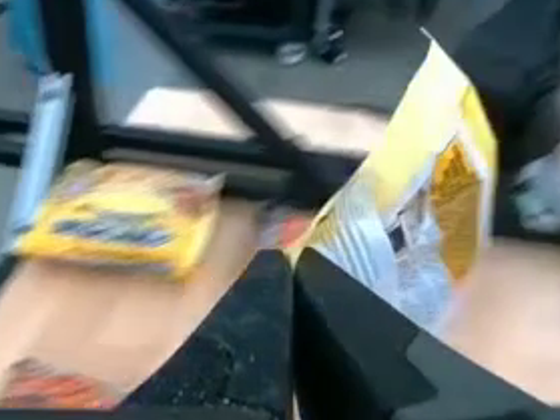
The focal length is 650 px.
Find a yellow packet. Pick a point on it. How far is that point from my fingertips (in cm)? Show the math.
Where the fingertips would meet: at (279, 273), depth ≈ 10.9 cm
Yellow packet: at (127, 216), depth ≈ 51.5 cm
Ahead = object depth - fingertip depth = 51.5 - 10.9 = 40.6 cm
Right of the fingertips ≈ -8.2 cm
Down from the fingertips ≈ 2.3 cm
Total distance = sqrt(ahead^2 + right^2 + down^2) = sqrt(40.6^2 + (-8.2)^2 + 2.3^2) = 41.5 cm
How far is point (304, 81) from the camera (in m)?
2.572
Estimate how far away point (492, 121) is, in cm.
46.7
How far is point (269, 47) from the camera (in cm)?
285.5
